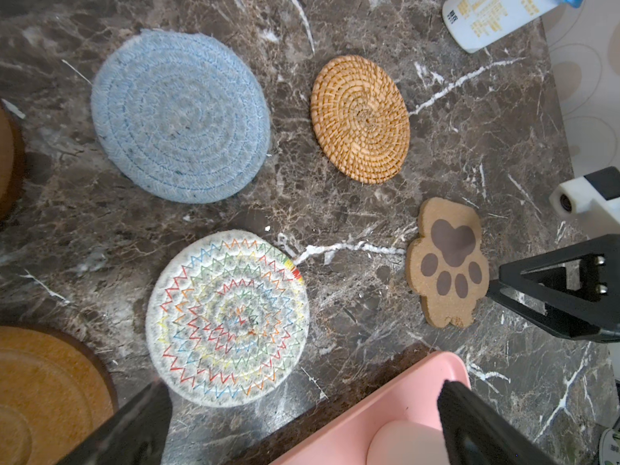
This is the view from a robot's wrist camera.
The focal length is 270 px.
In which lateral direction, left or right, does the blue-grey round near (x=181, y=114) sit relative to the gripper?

Left

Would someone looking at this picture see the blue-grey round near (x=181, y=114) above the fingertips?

Yes

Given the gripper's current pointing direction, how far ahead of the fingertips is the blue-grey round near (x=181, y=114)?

0.128 m

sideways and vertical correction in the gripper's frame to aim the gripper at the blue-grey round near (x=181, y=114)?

Left: 0.079 m and up: 0.078 m

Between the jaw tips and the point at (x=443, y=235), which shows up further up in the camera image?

The point at (x=443, y=235)

